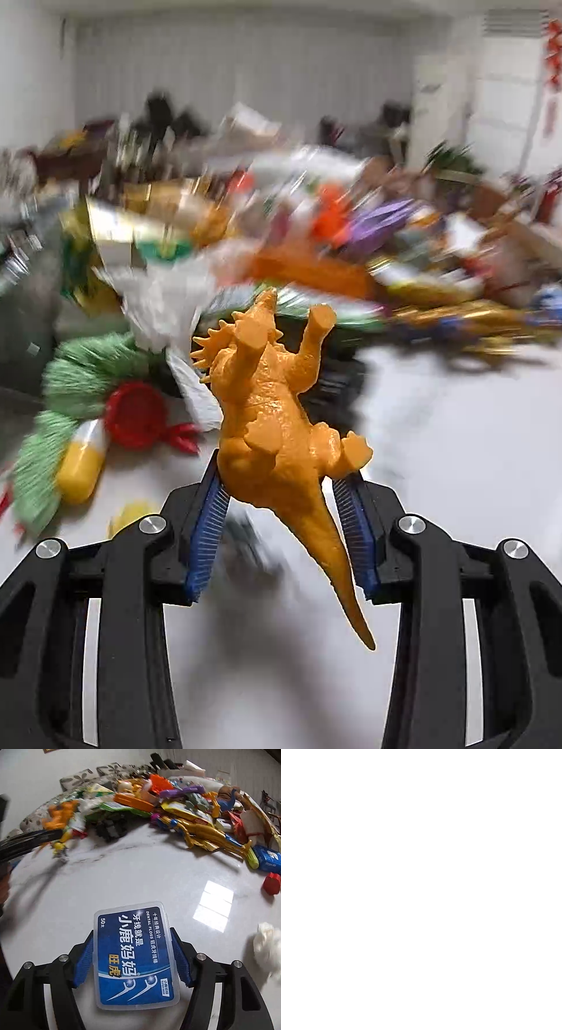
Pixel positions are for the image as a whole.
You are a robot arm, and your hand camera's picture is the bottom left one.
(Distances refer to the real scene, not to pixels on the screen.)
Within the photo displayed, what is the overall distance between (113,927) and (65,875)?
0.16 meters

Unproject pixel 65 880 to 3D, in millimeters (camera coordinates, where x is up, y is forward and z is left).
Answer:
(17, 203, 129)

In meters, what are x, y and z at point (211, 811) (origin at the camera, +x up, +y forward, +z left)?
(0.175, 0.228, -0.160)

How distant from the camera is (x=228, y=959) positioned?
0.329 feet

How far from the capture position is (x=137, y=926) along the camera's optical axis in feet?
0.34

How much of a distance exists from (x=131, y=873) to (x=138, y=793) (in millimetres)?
279

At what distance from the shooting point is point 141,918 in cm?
10.6

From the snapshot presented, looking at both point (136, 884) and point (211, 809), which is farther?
point (211, 809)

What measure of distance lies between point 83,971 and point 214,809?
343mm

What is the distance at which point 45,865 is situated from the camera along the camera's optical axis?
253 millimetres

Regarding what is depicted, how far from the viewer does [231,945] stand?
0.11 metres

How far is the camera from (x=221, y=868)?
17.0cm

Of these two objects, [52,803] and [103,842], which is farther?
[52,803]

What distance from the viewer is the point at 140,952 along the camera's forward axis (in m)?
0.09

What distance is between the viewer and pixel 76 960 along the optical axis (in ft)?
0.23

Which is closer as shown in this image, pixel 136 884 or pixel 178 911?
pixel 178 911

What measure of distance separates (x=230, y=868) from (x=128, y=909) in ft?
0.54

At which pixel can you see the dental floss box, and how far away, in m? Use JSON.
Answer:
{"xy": [134, 956], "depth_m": 0.088}
